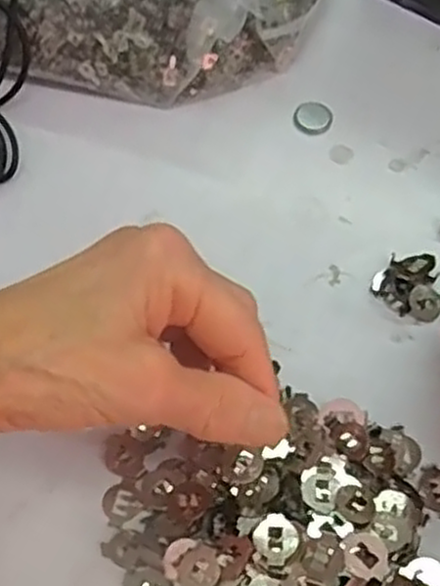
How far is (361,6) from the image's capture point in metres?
0.45

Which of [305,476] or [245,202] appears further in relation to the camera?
[245,202]

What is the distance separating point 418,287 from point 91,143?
177 millimetres

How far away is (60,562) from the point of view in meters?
0.28

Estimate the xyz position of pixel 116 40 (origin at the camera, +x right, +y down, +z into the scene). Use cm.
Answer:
(-5.1, -12.2, 38.9)

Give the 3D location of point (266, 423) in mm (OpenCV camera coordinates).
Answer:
(16, 44, 250)

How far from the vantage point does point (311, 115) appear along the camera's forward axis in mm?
408

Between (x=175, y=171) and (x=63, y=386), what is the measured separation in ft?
0.63

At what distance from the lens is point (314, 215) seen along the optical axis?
37.7 centimetres

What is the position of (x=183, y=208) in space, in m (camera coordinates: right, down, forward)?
(-0.018, -0.040, 0.374)

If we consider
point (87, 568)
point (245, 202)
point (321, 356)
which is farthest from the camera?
point (245, 202)

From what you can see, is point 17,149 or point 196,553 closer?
point 196,553

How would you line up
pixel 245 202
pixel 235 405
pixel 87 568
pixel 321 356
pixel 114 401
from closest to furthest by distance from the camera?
pixel 114 401
pixel 235 405
pixel 87 568
pixel 321 356
pixel 245 202

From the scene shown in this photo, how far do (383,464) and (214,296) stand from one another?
4.53 inches

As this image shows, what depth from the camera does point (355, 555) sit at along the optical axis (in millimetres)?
271

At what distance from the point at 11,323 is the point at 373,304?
0.616 ft

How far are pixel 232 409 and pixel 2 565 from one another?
11.8cm

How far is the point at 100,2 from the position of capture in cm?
38.6

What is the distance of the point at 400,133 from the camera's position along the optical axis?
406 mm

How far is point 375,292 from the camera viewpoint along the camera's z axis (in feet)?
1.16

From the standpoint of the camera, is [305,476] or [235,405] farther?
[305,476]

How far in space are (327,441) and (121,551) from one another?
95 mm

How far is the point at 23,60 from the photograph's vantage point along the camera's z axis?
1.281ft
